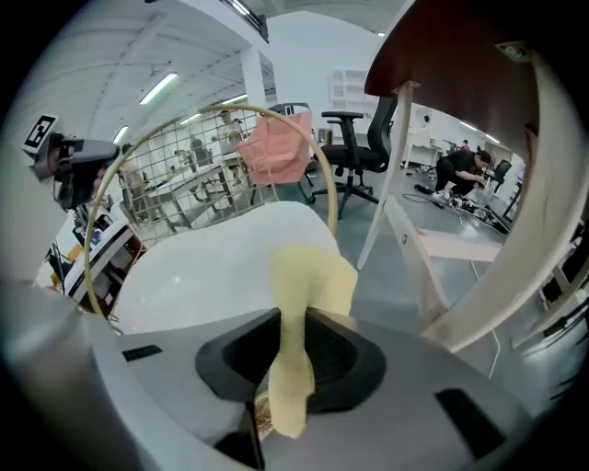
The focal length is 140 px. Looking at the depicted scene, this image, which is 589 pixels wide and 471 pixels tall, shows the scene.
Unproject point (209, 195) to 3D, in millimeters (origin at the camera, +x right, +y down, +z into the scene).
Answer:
(-1028, -521, 1466)

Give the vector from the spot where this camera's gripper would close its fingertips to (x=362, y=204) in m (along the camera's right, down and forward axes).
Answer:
(0.621, -0.366, 1.069)

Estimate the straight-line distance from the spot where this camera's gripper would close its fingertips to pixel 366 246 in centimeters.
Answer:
52.9

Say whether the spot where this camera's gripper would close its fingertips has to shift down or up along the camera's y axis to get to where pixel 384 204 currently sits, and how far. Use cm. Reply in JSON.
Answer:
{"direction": "up", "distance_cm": 15.5}

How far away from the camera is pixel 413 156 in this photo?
7.422 feet

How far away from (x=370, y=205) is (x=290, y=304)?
1.304m

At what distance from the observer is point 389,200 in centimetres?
32.7

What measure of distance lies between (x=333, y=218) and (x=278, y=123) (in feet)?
5.359

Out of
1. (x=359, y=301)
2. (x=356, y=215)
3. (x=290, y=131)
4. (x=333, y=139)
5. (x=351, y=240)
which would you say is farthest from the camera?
(x=333, y=139)

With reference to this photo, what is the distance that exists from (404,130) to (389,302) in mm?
647

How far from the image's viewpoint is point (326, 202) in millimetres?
1264

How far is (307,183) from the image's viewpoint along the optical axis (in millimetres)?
1694

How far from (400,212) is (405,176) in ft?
7.983

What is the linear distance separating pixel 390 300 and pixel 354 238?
44.6 cm

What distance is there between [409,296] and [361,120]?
3.171 metres

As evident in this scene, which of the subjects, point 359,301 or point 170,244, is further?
point 359,301

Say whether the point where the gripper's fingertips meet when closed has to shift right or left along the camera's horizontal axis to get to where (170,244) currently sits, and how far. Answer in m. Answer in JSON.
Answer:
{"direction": "left", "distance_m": 0.301}

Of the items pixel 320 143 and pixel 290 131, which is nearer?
pixel 290 131

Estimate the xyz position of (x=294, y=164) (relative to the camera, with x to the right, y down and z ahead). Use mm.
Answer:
(-1, -614, 1055)

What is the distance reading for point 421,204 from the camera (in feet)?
3.773

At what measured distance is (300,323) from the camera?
0.329 ft

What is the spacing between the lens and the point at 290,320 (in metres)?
0.101

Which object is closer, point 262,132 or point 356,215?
point 356,215

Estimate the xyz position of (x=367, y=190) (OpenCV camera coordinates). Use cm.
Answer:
(74.3, -49.2, 128.2)

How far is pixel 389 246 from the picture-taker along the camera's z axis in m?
0.770

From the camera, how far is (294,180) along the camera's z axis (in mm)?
1165

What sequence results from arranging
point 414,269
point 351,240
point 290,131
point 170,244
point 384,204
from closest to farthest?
point 414,269 → point 170,244 → point 384,204 → point 351,240 → point 290,131
